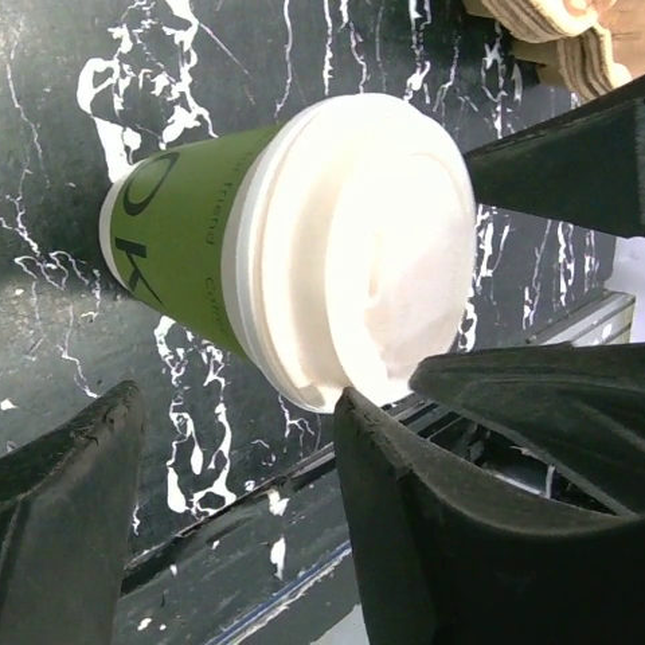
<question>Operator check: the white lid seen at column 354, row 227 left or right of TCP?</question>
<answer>Right.</answer>
